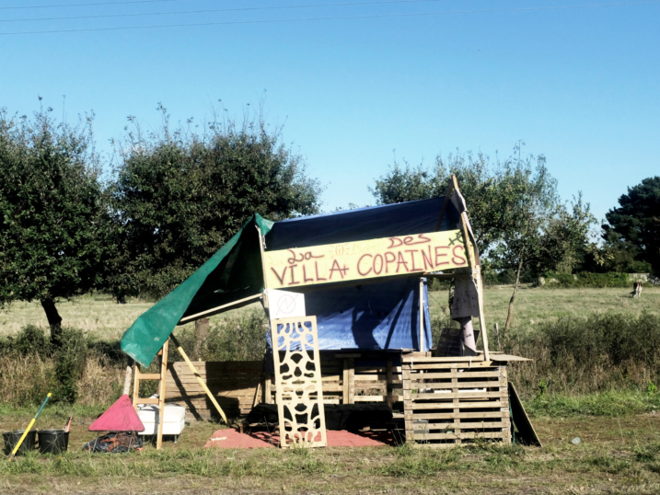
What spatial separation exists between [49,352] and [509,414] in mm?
8894

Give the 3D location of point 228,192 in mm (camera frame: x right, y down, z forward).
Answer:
(-2099, -1135, 12845)

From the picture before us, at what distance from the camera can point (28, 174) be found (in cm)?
1171

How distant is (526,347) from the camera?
12.3 meters

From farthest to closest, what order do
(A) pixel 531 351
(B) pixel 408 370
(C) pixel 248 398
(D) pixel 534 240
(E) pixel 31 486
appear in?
(D) pixel 534 240 → (A) pixel 531 351 → (C) pixel 248 398 → (B) pixel 408 370 → (E) pixel 31 486

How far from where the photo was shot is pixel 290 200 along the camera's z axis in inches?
529

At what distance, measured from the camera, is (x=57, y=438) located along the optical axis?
7.20m

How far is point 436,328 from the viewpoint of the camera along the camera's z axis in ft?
46.5

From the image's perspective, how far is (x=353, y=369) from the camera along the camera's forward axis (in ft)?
33.2

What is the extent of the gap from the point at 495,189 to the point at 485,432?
792 cm

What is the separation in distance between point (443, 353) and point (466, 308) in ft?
6.67

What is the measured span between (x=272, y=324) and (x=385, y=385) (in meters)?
3.07

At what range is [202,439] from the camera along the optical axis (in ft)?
28.2

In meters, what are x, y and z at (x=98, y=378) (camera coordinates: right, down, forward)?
(-4.16, 2.36, 11.14)

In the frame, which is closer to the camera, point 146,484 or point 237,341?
point 146,484

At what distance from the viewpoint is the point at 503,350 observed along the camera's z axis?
12.4 m

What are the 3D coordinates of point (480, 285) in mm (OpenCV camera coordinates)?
(1884, 480, 7818)

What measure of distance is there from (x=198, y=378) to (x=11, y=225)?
16.6ft

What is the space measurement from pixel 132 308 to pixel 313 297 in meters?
31.4

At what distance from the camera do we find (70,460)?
269 inches

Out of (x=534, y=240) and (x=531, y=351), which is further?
(x=534, y=240)

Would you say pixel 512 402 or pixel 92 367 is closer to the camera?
pixel 512 402

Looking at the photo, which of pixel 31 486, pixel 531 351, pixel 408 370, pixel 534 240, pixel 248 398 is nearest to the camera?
pixel 31 486
